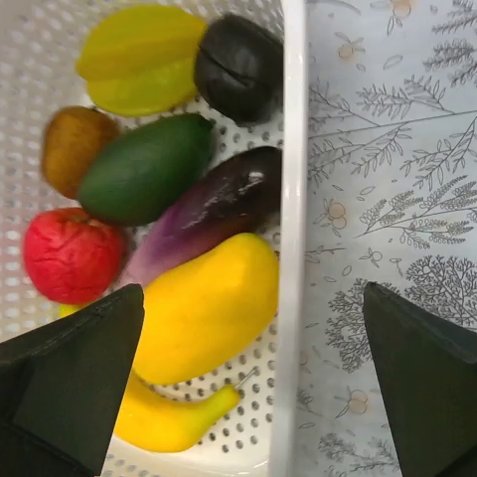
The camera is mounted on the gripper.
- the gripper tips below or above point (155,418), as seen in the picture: above
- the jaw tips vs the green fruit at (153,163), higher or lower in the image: lower
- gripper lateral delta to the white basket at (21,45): left by 0.16m
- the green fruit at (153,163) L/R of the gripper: left
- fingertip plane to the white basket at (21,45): 0.19m
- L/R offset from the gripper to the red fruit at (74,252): left by 0.12m
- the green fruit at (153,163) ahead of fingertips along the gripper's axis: 0.10m
